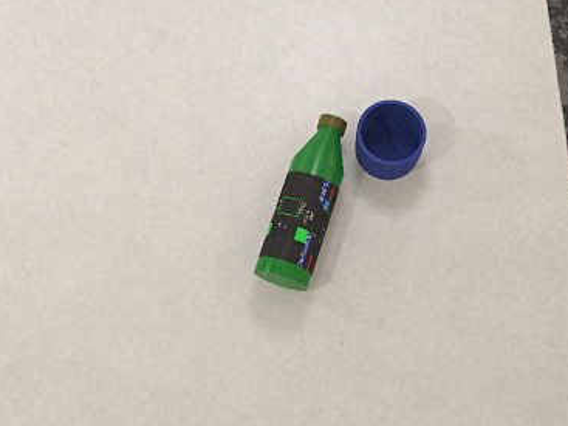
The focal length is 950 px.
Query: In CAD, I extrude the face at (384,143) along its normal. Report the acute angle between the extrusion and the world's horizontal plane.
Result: Roughly 90 deg
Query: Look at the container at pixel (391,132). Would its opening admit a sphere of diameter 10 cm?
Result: No
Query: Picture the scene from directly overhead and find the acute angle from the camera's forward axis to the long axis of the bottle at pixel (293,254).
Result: Roughly 23 deg
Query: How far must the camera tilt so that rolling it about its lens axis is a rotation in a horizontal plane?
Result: Roughly 16 deg
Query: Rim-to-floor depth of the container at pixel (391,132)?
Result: Roughly 5 cm
